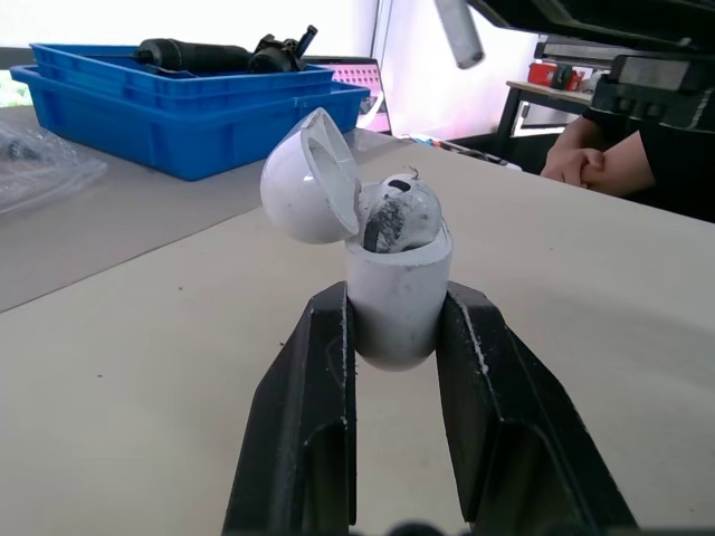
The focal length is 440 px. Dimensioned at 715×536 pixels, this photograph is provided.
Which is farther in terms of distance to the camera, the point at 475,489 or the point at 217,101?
the point at 217,101

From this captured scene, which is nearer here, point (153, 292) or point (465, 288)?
point (465, 288)

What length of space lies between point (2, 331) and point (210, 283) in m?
0.10

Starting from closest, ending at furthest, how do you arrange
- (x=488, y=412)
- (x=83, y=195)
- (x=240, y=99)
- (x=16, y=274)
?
(x=488, y=412), (x=16, y=274), (x=83, y=195), (x=240, y=99)

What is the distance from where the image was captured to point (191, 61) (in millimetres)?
511

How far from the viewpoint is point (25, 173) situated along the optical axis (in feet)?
0.98

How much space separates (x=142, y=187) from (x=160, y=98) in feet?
0.24

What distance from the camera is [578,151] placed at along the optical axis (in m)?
0.80

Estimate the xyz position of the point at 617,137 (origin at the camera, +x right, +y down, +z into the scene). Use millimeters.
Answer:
(501, -254, 845)

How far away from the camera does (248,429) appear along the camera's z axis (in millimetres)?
62

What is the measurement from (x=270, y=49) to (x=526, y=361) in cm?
53.8

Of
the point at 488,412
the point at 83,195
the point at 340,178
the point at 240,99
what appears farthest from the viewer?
the point at 240,99

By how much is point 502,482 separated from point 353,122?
0.62 metres

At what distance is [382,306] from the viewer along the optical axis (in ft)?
0.26

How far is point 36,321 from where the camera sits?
20.7 cm

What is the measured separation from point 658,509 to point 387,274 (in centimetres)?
16.8

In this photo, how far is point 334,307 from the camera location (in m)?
0.08

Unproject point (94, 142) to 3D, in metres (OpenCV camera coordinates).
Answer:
(-0.250, -0.119, 0.409)

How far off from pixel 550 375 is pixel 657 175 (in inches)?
32.74

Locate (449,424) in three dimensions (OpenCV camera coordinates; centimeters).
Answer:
(1.6, 2.8, 7.8)

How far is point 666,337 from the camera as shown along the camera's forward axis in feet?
0.89

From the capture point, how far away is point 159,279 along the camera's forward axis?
0.25 meters

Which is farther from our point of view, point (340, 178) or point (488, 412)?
point (340, 178)
